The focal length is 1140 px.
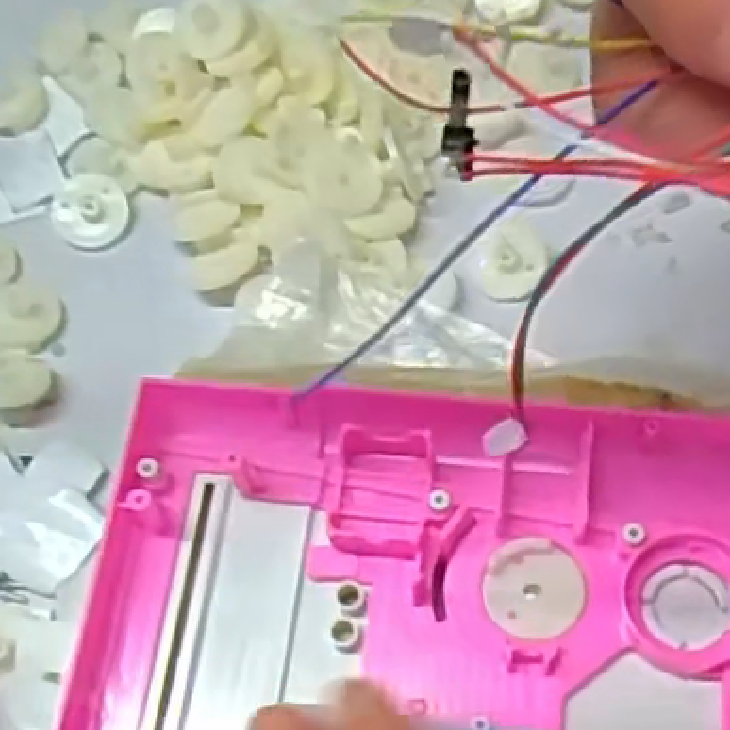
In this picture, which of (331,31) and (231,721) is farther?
(331,31)

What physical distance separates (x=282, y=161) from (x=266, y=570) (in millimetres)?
134

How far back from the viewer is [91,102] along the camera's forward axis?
1.246 ft

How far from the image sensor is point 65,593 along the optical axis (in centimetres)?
30.0

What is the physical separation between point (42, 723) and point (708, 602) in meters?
0.164

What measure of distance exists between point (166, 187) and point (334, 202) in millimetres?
57

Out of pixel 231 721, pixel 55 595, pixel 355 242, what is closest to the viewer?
pixel 231 721

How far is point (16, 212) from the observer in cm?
36.8

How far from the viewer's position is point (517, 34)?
1.250 ft

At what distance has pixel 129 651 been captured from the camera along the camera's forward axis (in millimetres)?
260

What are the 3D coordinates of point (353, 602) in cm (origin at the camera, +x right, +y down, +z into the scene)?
(-0.3, 5.5, 26.0)

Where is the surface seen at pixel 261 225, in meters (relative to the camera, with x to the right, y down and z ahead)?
(-0.031, -0.042, 0.350)

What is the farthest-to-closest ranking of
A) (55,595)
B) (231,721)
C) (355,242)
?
(355,242) > (55,595) > (231,721)

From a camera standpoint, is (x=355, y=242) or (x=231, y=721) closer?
(x=231, y=721)

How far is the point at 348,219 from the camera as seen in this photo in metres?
0.345

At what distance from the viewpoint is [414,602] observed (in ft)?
0.849

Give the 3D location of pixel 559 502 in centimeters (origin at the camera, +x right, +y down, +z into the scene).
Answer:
(4.5, 3.2, 26.4)

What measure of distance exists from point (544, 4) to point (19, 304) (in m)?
0.198

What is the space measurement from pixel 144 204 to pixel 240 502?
131 mm

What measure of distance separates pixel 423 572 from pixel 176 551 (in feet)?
0.195

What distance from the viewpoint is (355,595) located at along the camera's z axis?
0.261 metres

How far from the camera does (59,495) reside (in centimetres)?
31.0

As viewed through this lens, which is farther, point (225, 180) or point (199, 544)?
point (225, 180)
